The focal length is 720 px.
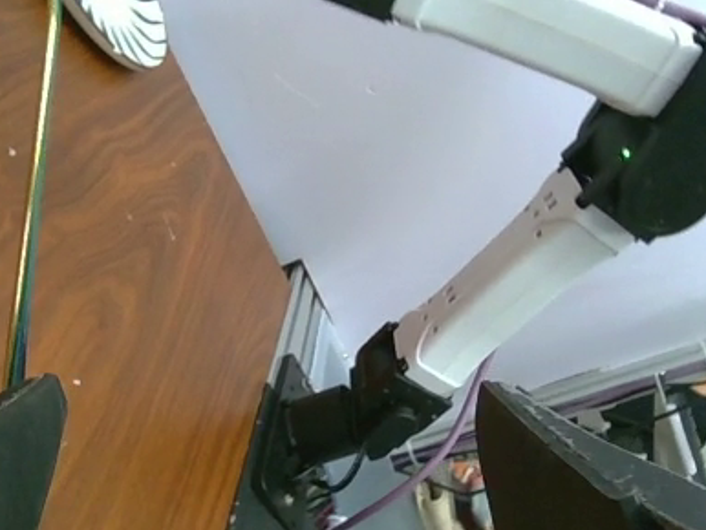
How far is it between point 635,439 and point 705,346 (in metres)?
0.16

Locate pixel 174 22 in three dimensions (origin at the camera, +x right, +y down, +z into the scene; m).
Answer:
(-0.196, -0.266, 0.773)

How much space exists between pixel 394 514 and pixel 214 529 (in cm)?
44.8

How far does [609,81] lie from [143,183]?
34.7cm

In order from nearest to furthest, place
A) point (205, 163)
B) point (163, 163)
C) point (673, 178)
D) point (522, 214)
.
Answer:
point (673, 178) → point (522, 214) → point (163, 163) → point (205, 163)

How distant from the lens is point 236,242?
71.9cm

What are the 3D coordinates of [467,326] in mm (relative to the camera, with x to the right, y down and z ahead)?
(85, 46, 545)

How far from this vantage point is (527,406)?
12.5 cm

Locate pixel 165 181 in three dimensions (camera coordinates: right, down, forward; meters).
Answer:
(-0.161, -0.071, 0.603)

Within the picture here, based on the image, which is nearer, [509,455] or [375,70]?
[509,455]

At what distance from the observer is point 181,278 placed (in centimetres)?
56.7

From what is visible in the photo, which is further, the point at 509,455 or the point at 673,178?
the point at 673,178

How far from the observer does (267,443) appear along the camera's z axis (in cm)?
59.0

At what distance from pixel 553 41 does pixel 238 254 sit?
0.39m

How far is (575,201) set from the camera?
0.49 meters

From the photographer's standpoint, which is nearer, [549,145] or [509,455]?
[509,455]

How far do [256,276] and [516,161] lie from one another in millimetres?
327

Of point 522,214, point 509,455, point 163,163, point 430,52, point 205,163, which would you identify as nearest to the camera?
point 509,455

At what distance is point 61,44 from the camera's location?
1.673 feet

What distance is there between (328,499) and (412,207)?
1.189 ft

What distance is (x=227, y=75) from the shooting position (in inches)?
31.40

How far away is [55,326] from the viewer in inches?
15.24

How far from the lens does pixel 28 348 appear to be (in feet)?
1.17
